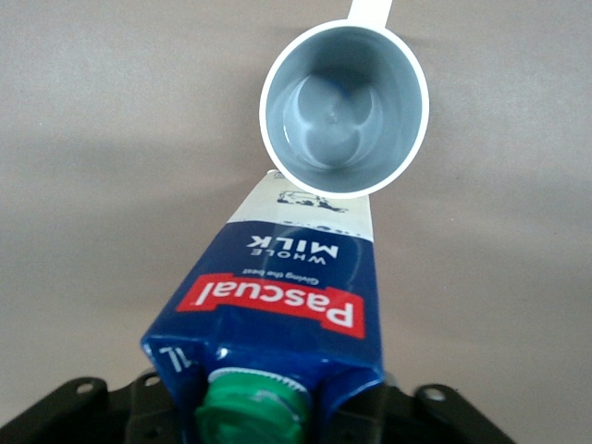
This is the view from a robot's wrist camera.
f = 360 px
> Looking at this photo, what's the depth of the cup at [344, 106]? (in m) Roughly is fine.
about 0.26 metres
> The cup at [344, 106]: lateral and vertical shift needed to align the TCP? (in m) Roughly is fine.
0.04 metres to the right / 0.14 metres up
